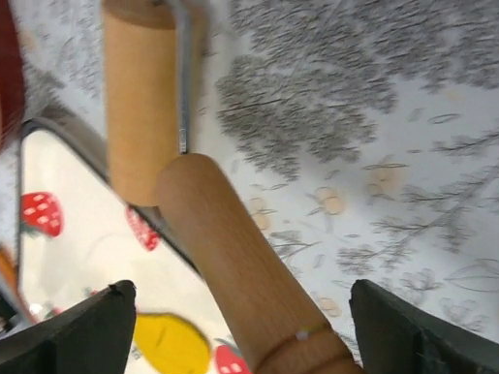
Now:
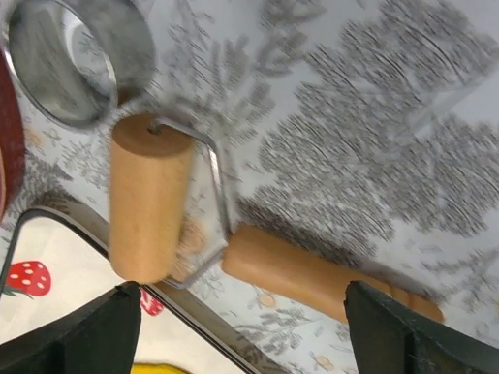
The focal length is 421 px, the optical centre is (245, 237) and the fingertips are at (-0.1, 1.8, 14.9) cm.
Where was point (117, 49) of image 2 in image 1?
out of view
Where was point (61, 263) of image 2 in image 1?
[68, 193]
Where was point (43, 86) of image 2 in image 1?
out of view
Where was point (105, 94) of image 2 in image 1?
out of view
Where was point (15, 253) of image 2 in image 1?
[24, 181]
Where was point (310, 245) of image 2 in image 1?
[297, 134]
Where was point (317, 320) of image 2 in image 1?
[315, 244]
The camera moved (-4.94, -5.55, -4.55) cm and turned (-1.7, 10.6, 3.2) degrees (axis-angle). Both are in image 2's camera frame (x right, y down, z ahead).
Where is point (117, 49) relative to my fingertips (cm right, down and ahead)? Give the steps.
Same point in image 1: out of view, so can't triangulate
Estimated depth ~ 18.2 cm
Right of the camera = (x - centre x) * depth / focal length = (117 - 245) * 18.2 / 421 = -5.5 cm
Down from the camera = (y - centre y) * depth / focal length = (49 - 237) * 18.2 / 421 = -8.1 cm
From the fingertips = (right, down, depth) - fingertips = (-5.5, -8.1, 18.2) - (-0.1, 1.8, 14.9) = (-5.4, -9.9, 3.3) cm
Between the fingers? no
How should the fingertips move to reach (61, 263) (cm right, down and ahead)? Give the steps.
Same point in image 1: (68, 193)
Lens distortion: small
Without the rotation = (68, 193) rotated by (1.7, -10.6, -3.2) degrees = (-36, 188)
Shift in x = -36 - 61 = -97 px
Pixels from centre = -36 - 245 = -281 px
Depth = (focal length * move right - pixels from centre * move ahead) / shift = (421 * (-4.94) - (-281) * (-4.55)) / (-97) = (-2079.74 - 1278.55) / (-97) = -3358.29 / (-97) = 34.6 cm
Right of the camera = (x - centre x) * depth / focal length = (61 - 245) * 34.6 / 421 = -15.1 cm
Down from the camera = (y - centre y) * depth / focal length = (263 - 237) * 34.6 / 421 = 2.1 cm
From the fingertips = (right, down, depth) - fingertips = (-15.1, 2.1, 34.6) - (-0.1, 1.8, 14.9) = (-15.0, 0.3, 19.7) cm
Between the fingers? no
